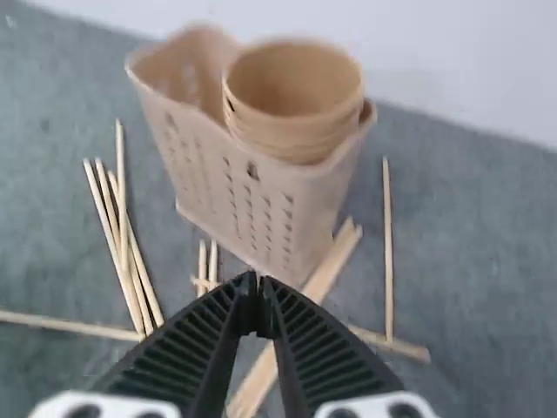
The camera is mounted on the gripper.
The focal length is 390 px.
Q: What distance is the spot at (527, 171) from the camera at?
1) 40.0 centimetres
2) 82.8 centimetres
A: 1
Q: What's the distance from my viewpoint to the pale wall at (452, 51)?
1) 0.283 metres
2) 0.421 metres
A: 2
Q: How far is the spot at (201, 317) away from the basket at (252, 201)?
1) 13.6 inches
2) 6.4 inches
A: 2
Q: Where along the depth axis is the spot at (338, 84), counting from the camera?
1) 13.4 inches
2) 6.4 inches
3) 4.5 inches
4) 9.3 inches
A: 4
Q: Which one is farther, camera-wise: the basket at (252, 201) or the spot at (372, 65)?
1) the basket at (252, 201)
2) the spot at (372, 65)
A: 2
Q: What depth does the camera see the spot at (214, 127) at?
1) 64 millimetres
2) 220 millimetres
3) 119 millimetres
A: 2
